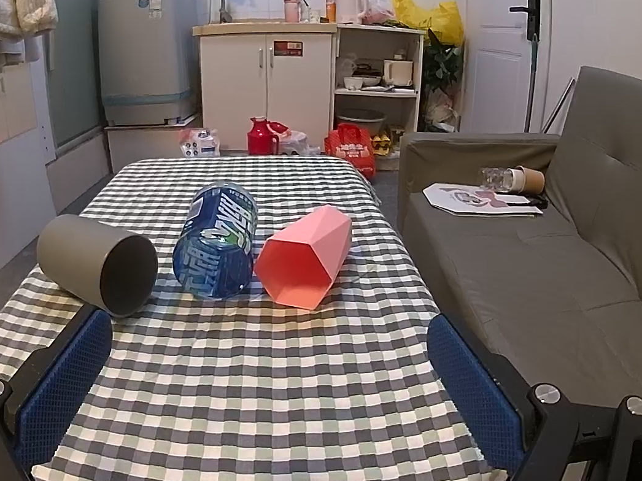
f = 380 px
**Question:** Could a parallel gripper set to 3 centimeters close around the blue bottle at <212, 254>? Format: JSON
**Answer:** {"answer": false}

